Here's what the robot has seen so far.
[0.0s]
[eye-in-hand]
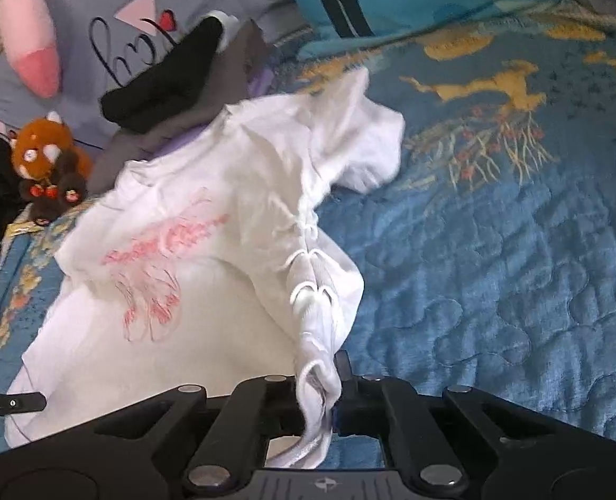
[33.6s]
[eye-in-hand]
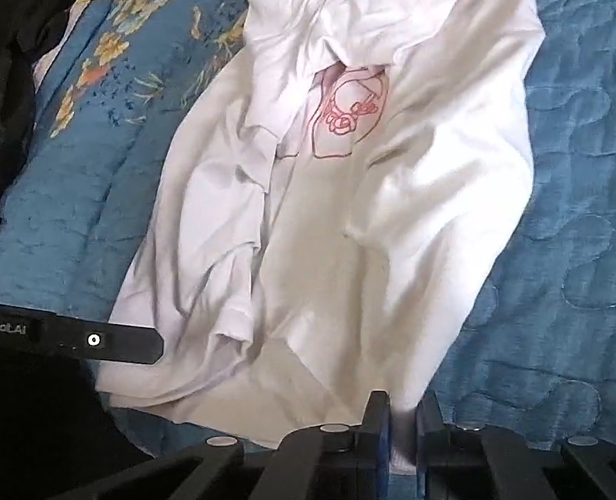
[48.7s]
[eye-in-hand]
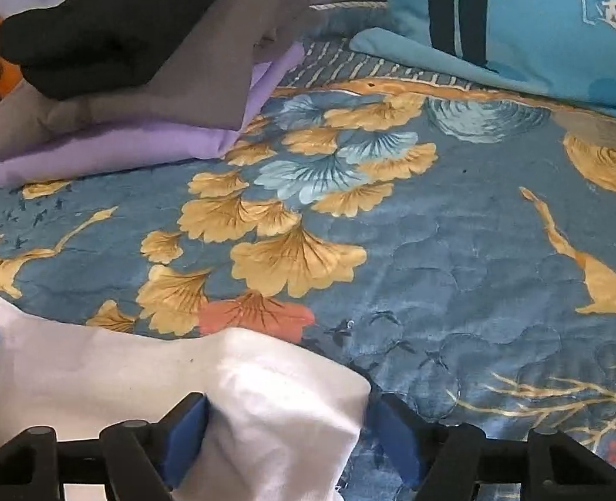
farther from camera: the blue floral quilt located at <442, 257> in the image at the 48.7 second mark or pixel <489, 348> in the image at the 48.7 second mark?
The blue floral quilt located at <442, 257> in the image at the 48.7 second mark

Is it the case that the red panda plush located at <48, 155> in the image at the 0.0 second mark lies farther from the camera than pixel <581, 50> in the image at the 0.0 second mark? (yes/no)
Yes

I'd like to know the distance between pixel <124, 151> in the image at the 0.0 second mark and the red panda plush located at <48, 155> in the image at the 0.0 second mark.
About 14.2 inches

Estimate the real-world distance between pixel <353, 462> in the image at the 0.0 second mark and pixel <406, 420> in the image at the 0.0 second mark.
About 4.5 inches

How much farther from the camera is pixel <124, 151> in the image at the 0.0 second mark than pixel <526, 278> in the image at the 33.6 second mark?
11.6 inches

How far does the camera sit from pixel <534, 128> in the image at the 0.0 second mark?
About 9.6 inches

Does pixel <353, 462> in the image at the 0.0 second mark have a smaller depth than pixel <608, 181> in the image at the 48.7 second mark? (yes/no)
Yes

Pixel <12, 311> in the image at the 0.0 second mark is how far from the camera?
About 21.7 inches

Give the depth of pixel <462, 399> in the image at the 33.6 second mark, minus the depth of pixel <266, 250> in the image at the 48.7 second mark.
-2.0 inches

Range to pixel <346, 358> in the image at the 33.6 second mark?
About 6.4 inches

